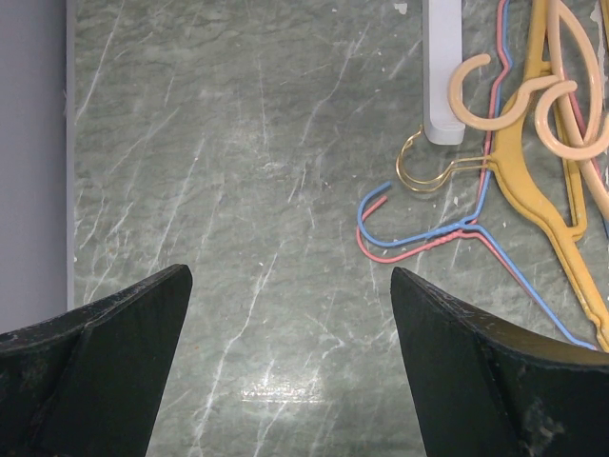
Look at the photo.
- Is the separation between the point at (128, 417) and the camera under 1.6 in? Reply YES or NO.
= NO
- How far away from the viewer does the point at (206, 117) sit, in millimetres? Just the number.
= 359
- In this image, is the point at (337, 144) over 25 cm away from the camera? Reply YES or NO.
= YES
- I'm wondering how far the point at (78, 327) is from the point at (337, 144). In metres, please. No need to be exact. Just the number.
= 0.30
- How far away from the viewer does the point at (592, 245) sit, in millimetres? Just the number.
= 334
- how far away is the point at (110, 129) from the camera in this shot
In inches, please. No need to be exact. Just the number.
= 14
